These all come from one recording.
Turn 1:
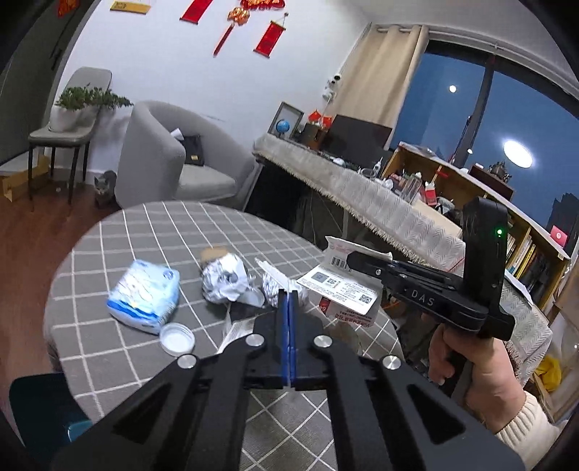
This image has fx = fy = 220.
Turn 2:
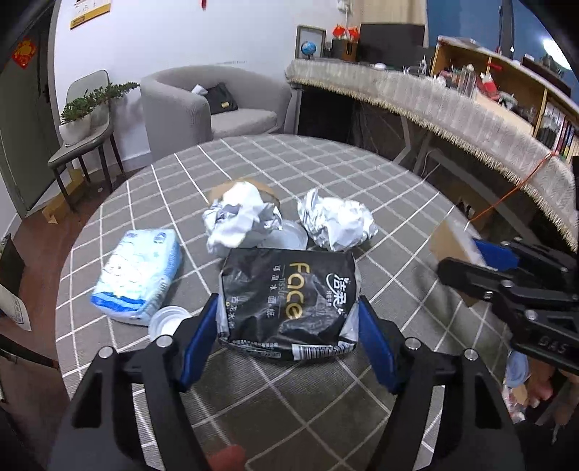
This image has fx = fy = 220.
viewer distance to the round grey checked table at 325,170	0.28 meters
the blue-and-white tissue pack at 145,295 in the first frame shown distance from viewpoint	0.17 meters
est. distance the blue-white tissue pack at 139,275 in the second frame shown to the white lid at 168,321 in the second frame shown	0.04 meters
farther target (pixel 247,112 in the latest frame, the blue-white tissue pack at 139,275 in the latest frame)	pixel 247,112 in the latest frame
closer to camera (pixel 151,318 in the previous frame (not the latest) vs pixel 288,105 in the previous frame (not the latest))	pixel 151,318 in the previous frame (not the latest)
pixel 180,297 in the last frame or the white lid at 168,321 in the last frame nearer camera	the white lid at 168,321 in the last frame
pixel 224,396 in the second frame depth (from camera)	0.10 meters
